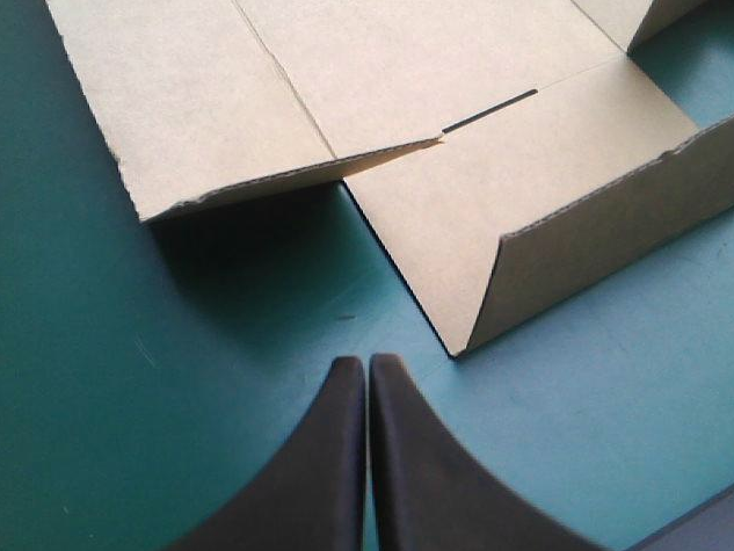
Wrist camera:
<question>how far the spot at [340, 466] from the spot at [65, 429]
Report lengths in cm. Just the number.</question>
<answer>19.9</answer>
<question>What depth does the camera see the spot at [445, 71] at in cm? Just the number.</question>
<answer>31.6</answer>
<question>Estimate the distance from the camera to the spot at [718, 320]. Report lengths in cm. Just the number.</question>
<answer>25.9</answer>
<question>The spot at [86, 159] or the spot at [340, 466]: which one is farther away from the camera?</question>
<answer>spot at [86, 159]</answer>
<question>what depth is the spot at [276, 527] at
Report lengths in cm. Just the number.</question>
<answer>6.4</answer>
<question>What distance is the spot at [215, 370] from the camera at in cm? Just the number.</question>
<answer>24.5</answer>
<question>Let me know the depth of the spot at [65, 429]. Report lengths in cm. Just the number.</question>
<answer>23.4</answer>
